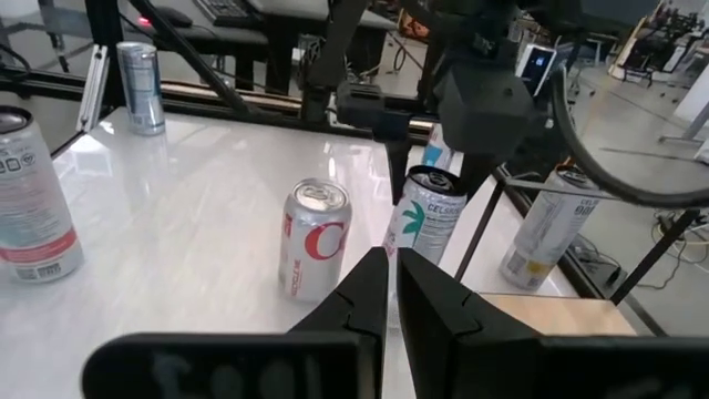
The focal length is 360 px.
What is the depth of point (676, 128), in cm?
434.9
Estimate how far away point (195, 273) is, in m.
0.390
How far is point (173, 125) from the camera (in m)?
0.639
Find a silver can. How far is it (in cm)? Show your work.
Position in the image: (136, 53)
Opposite edges: (135, 43), (147, 134)
Size in pixels = √((147 - 135)² + (134 - 43)²) = 92 px
Physical size ≈ 14.0 cm
Distance = focal length · physical size / size in pixels = 360 · 14.0 / 92 = 54.8 cm
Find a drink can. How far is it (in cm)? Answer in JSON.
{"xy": [559, 211], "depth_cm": 39.6}
